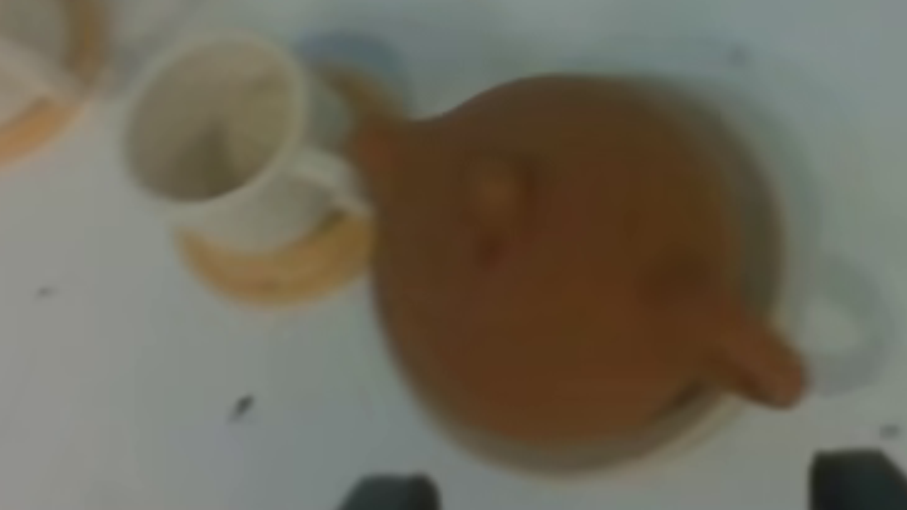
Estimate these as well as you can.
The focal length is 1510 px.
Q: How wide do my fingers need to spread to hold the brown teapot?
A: In reality, the brown teapot is 3.4 inches wide.
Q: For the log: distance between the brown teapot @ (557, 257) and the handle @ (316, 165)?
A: The Euclidean distance from the brown teapot @ (557, 257) to the handle @ (316, 165) measures 3.5 inches.
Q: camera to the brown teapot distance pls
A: Looking through the camera, the brown teapot is about 13.0 inches away.
